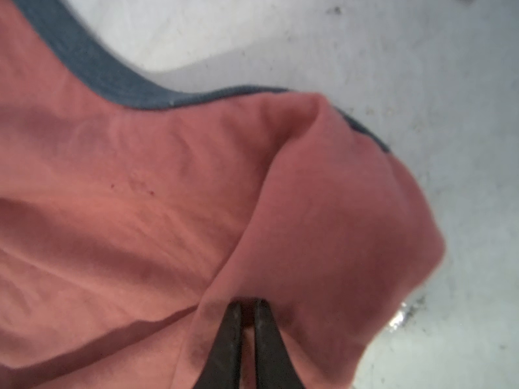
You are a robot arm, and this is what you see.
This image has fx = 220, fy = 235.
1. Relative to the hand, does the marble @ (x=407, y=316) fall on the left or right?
Relative to my fingers, the marble @ (x=407, y=316) is on my right.
